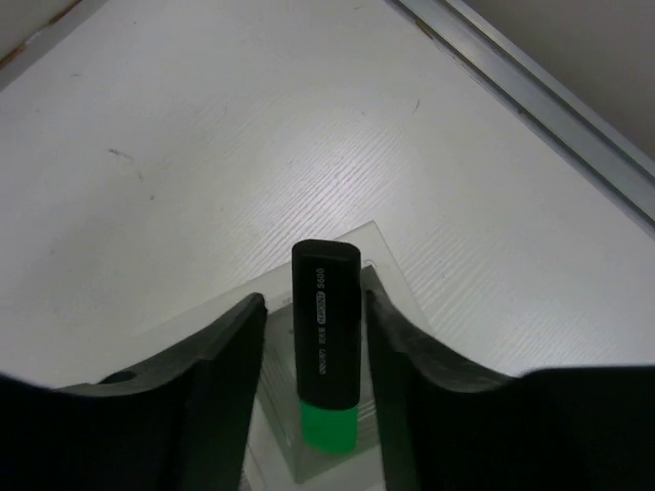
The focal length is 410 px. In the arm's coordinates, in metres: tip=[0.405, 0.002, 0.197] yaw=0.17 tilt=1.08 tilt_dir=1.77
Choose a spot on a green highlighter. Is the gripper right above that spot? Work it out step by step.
Green highlighter: at (325, 266)
Spot straight below the gripper: (315, 300)
Error right in the image ~ 0.005 m
Error up in the image ~ 0.011 m
Image right, in the arm's axes = (cos(yaw), sin(yaw)) = (cos(0.17), sin(0.17)) = (0.986, 0.169)
Image up, in the arm's axes = (-sin(yaw), cos(yaw)) = (-0.169, 0.986)
Move = error right * image right + error up * image up = 0.005 * (0.986, 0.169) + 0.011 * (-0.169, 0.986) = (0.003, 0.012) m
New position = tip + move = (0.405, 0.002) + (0.003, 0.012) = (0.408, 0.014) m
Length of the move = sqrt(0.003**2 + 0.012**2) = 0.012 m
Lined up (within 0.02 m)? 0.012 < 0.02, so yes
